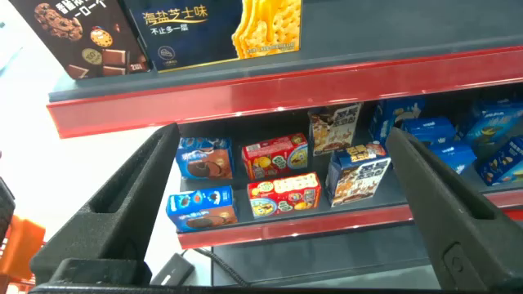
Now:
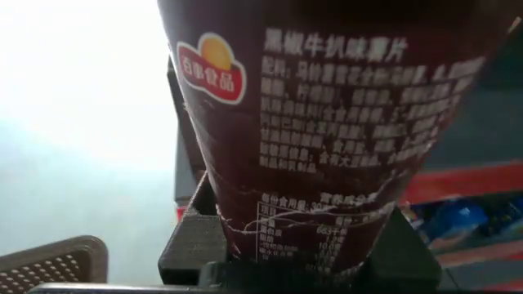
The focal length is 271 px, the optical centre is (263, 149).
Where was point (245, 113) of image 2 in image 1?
moved
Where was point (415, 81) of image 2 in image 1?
moved
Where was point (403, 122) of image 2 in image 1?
moved
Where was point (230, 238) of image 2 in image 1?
on the gripper
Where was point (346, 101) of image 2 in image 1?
moved
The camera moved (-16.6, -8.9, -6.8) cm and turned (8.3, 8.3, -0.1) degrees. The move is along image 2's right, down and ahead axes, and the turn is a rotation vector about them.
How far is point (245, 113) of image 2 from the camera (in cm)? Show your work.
Match in image 1: it moved, so can't triangulate
Depth by eye ≈ 4.2 cm
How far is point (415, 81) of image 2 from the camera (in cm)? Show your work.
Match in image 1: it moved, so can't triangulate
Depth by eye ≈ 3.6 cm
